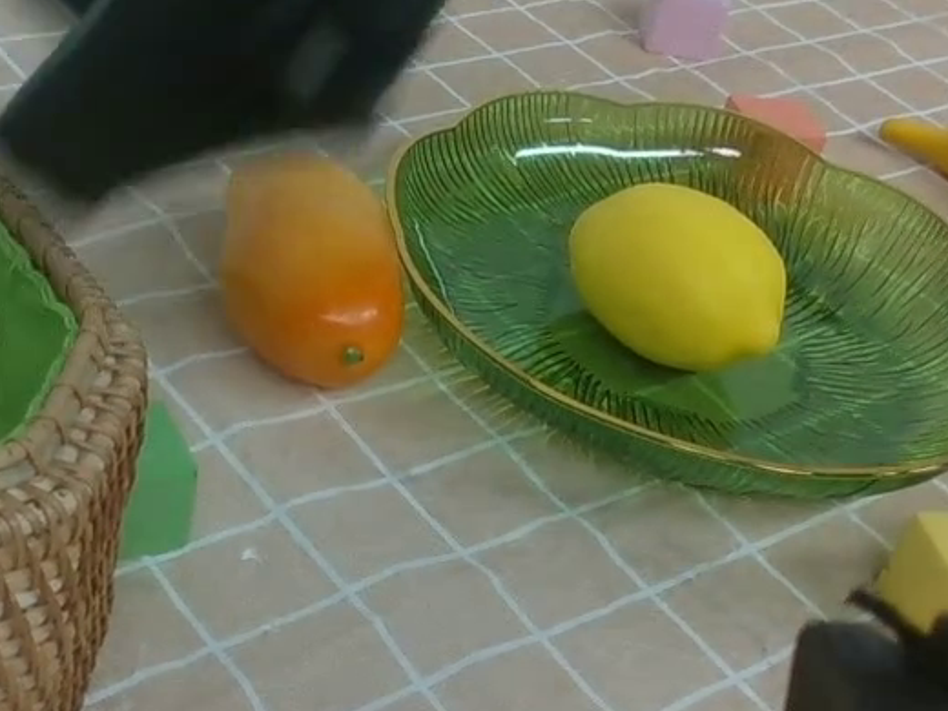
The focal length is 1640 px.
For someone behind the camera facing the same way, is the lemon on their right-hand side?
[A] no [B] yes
[B]

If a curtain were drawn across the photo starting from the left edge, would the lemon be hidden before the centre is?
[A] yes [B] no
[B]

